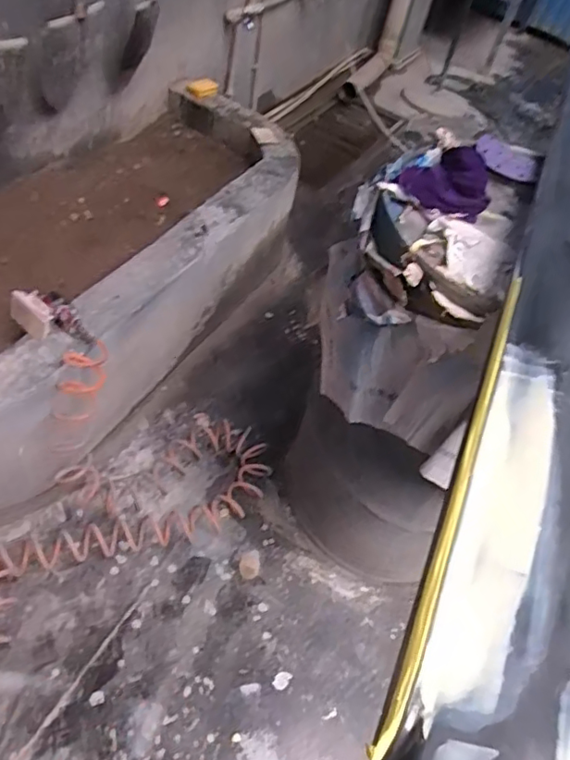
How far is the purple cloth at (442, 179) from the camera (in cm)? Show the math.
Opposite edges: (393, 180), (488, 180)
Actual span ≈ 16.8 cm
Span in the image = 488 - 393 = 95 px
Focal length ≈ 560 px
Depth = focal length * actual span / span in the image = 560 * 16.8 / 95 = 99.0 cm
